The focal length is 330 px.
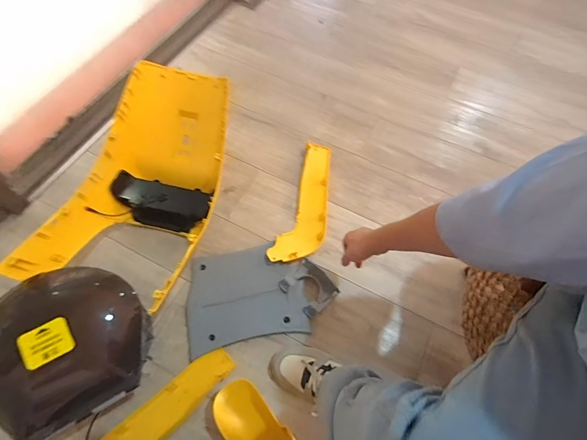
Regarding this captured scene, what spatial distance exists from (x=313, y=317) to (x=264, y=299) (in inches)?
5.07

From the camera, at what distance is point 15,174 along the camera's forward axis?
0.920 metres

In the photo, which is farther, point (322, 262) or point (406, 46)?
point (406, 46)

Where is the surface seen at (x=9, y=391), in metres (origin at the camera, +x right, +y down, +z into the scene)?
(-0.542, 0.327, 0.637)

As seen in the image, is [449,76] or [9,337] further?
[449,76]

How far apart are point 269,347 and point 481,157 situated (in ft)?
2.948

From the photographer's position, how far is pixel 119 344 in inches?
26.72

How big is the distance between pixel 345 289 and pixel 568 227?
618mm

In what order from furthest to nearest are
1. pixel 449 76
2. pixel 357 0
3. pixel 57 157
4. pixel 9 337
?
pixel 357 0 > pixel 449 76 > pixel 57 157 > pixel 9 337

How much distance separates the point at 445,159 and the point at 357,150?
0.940 feet

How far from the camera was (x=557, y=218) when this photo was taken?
11.87 inches

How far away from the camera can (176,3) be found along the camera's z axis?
1.361m

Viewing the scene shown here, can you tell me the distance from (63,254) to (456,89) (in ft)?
4.486

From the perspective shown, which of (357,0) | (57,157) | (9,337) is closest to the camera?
(9,337)

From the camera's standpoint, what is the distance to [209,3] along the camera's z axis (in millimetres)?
1422

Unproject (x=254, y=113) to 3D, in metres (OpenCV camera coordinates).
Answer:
(-0.136, -0.369, 1.160)

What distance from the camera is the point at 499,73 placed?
4.335 ft

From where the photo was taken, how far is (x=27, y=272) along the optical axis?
68.3cm

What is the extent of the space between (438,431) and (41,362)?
64.4 centimetres

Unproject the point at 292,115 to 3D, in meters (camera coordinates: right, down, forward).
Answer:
(-0.003, -0.367, 1.177)

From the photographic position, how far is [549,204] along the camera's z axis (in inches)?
12.24

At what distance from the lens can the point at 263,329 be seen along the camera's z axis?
0.813m

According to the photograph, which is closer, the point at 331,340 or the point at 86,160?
the point at 331,340
